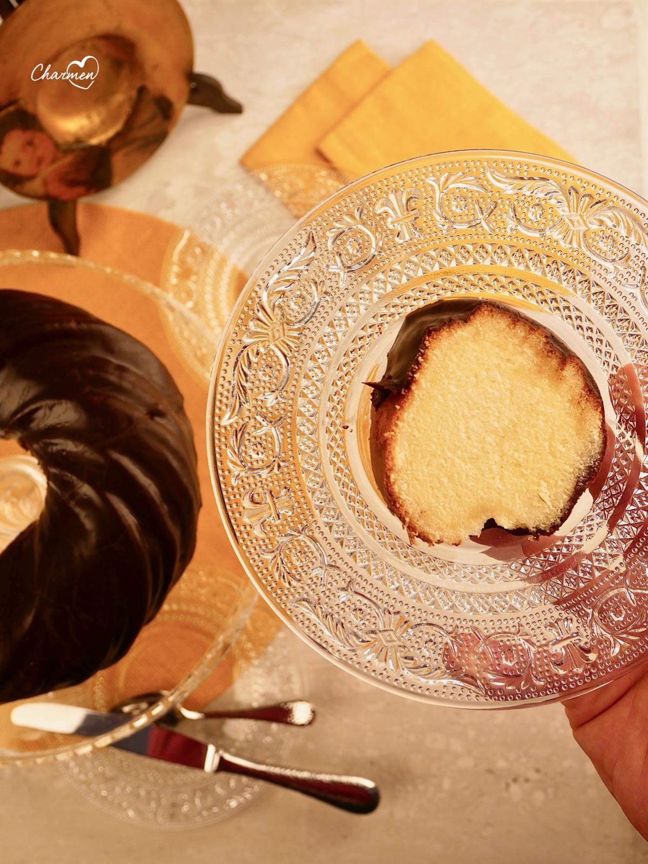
The overall length of the butter knife at (201,754) works out to 18.7 centimeters.
The object referred to as the folded napkin at (384,122) is roughly 13.6 centimeters long.
Between the butter knife at (201,754) and the folded napkin at (384,122), the distance is 33.4 centimeters.
